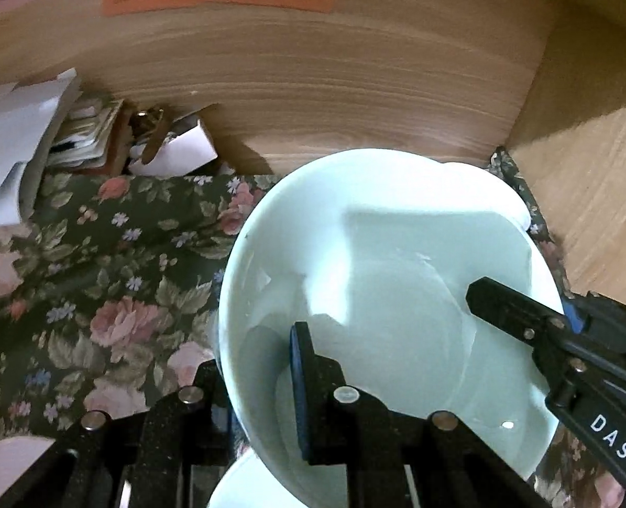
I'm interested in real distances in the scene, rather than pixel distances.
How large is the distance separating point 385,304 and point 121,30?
0.293 metres

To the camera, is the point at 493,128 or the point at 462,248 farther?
the point at 493,128

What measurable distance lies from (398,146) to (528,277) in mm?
300

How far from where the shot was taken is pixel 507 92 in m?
0.350

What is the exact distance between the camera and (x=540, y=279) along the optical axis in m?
0.124

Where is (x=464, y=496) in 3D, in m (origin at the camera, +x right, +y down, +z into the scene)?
(0.031, 0.046, 0.044)

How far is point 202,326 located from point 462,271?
0.615 feet

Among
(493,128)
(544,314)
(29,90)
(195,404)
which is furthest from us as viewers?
(493,128)

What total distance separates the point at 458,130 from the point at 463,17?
16.3cm

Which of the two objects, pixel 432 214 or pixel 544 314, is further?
pixel 432 214

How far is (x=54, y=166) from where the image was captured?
16.1 centimetres

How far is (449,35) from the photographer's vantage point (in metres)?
0.275

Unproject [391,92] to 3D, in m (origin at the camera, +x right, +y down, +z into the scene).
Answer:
(0.093, -0.179, 0.324)

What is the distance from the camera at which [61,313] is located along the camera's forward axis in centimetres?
20.6

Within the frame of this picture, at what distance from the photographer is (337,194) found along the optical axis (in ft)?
0.422

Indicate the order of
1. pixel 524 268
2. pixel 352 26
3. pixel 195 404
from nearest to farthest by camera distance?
pixel 195 404
pixel 524 268
pixel 352 26

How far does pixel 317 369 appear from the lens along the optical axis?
0.294ft

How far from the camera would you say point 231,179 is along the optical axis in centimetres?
26.7

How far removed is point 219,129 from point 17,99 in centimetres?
20.4

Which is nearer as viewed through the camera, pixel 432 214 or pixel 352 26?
pixel 432 214

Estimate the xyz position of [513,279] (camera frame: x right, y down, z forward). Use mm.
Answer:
(97, 12, 134)

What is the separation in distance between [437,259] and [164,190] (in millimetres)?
191

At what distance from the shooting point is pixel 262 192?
301mm
